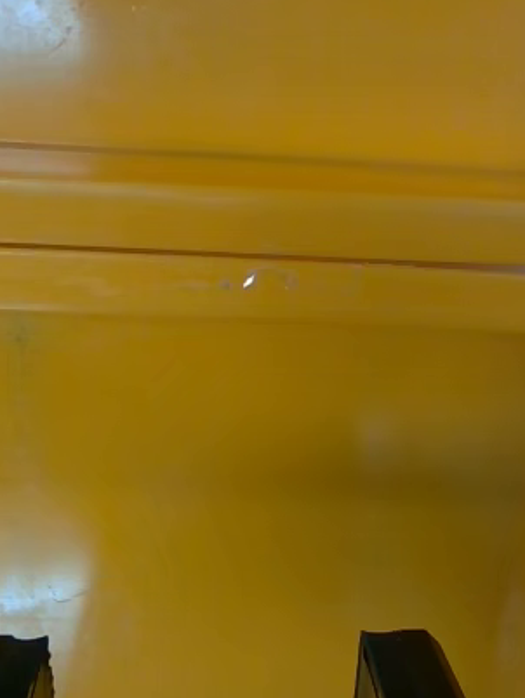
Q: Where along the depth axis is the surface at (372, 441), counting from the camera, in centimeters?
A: Roughly 24.8 cm.
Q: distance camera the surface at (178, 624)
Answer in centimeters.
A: It's roughly 26.3 cm from the lens.
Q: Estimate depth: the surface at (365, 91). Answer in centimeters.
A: Its depth is about 21.0 cm.
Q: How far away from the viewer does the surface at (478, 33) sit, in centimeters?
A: Looks like 20.9 cm.
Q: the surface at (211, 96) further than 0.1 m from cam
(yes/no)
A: Yes.
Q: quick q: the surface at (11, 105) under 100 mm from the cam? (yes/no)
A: No.
